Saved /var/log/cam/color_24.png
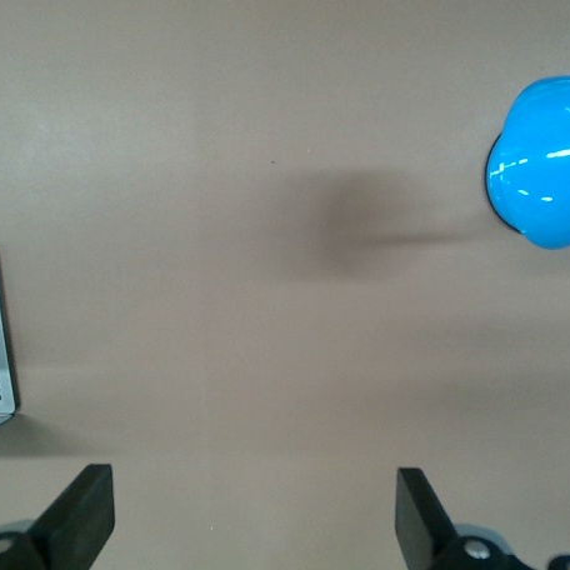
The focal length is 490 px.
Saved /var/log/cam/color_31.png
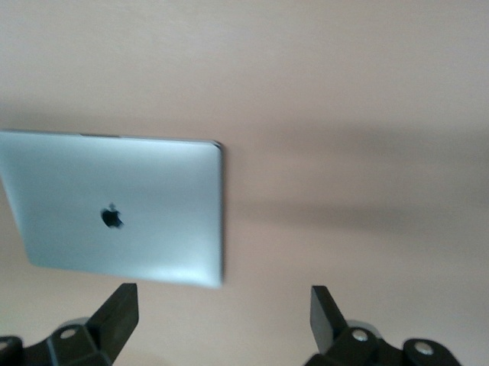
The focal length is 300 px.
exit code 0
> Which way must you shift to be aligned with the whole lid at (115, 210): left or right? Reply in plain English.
The answer is left.
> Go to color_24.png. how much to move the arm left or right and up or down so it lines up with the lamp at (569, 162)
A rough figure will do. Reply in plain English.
About 8 inches to the right and 5 inches up.
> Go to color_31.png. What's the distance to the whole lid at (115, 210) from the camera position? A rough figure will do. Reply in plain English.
I'd say 16 inches.
